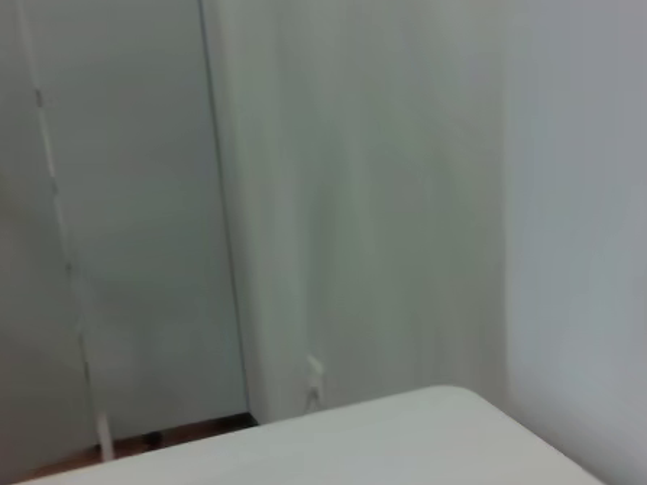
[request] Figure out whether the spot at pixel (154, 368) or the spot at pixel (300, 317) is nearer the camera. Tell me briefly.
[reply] Closer: the spot at pixel (300, 317)
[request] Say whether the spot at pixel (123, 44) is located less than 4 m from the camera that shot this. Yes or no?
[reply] Yes.
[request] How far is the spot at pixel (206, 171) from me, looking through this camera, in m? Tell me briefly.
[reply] About 1.67 m from the camera.
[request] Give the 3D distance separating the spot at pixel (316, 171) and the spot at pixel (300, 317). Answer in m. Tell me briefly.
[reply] Estimated: 0.28 m.
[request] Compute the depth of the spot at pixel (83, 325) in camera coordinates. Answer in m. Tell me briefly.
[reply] Somewhere near 1.72 m.
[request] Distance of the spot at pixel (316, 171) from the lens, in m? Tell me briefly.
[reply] Somewhere near 1.16 m.
